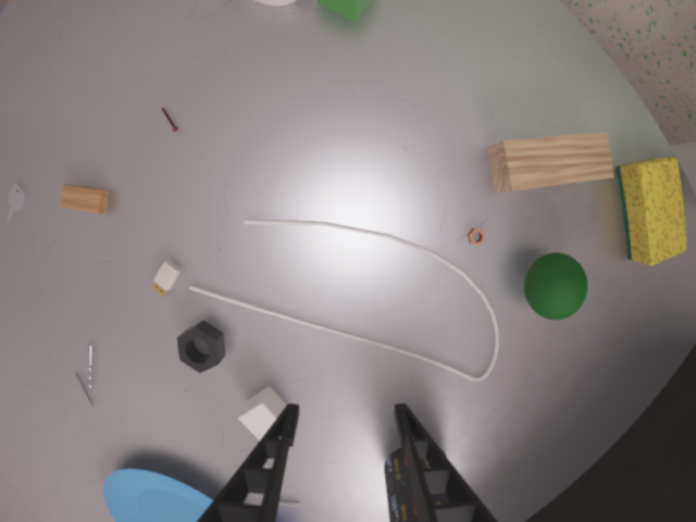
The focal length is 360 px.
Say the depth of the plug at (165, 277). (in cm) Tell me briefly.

Approximately 28.8 centimeters.

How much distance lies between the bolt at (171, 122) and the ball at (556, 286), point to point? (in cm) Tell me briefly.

I get 34.4 centimeters.

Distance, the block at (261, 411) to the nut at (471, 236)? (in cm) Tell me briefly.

Close to 23.0 centimeters.

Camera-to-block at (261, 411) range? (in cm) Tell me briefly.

I'd say 28.5 centimeters.

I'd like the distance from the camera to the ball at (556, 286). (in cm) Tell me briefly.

The camera is 24.4 centimeters from the ball at (556, 286).

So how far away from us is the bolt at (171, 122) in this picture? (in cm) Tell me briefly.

Roughly 27.3 centimeters.

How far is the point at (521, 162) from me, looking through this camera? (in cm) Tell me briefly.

24.6 centimeters or so.

